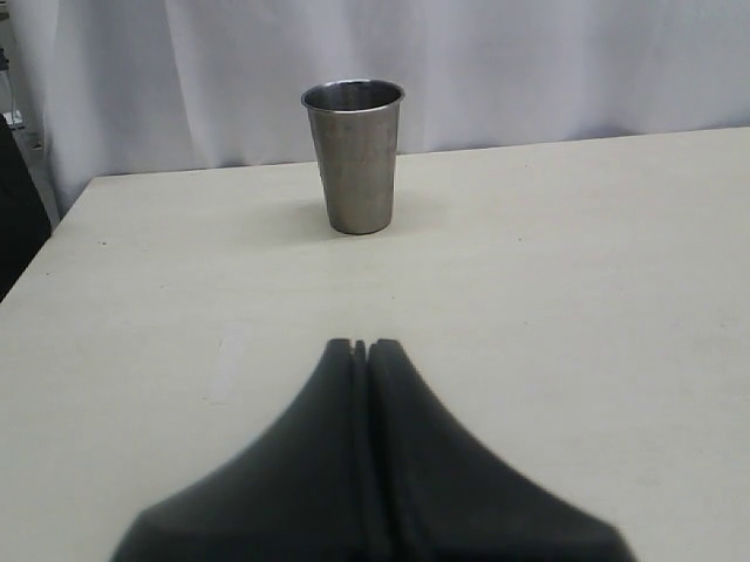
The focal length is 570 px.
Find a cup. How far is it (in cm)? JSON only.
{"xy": [353, 153], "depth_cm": 47.7}
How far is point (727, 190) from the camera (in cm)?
57.0
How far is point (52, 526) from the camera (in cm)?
29.3
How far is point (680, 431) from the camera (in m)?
0.325
